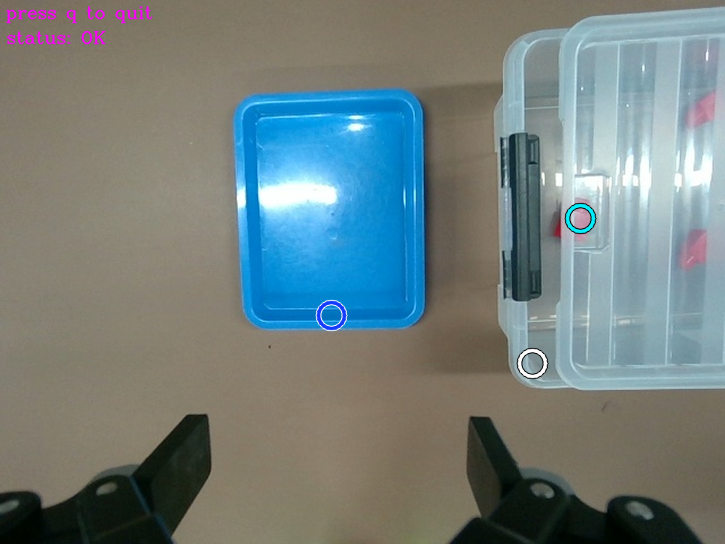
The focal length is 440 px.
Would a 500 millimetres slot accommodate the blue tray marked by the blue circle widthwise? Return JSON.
{"estimate": true}
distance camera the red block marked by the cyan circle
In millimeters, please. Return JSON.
{"estimate_mm": 464}
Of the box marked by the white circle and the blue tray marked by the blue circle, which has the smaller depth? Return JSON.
{"estimate": "box"}
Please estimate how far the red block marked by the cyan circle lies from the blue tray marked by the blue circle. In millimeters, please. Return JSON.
{"estimate_mm": 361}
